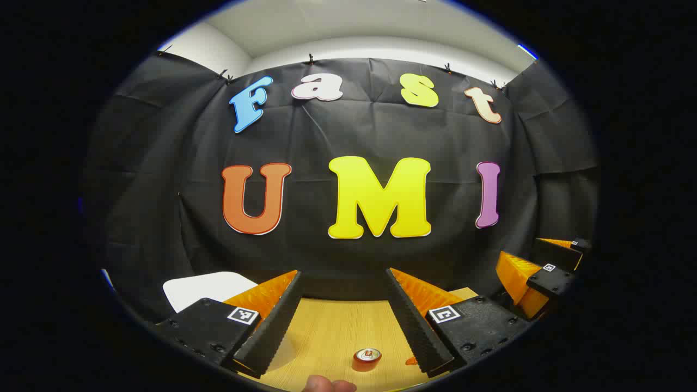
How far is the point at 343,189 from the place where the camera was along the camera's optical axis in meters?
0.524

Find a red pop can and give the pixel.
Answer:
(367, 358)

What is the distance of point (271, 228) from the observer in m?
0.529

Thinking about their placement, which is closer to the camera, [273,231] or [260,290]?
[260,290]

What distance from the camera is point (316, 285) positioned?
0.527 meters

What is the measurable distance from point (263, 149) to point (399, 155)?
0.489 metres

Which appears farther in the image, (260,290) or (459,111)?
(459,111)

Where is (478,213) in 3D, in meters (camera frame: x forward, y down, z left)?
(0.496, 0.055, -0.468)

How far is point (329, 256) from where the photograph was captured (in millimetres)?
515

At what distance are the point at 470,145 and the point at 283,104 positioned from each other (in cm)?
76.8

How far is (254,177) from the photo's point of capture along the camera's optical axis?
0.554 metres

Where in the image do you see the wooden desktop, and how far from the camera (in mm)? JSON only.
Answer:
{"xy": [337, 326], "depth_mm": 410}

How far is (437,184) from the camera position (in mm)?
532

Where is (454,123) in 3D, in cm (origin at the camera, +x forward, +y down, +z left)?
(54.7, -35.5, -43.7)

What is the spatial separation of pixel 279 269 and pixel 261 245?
0.112m

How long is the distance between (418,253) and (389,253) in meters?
0.100

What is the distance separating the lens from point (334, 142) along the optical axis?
1.818 feet

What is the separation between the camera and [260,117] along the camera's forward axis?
58.5 cm

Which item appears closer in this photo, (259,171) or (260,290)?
(260,290)
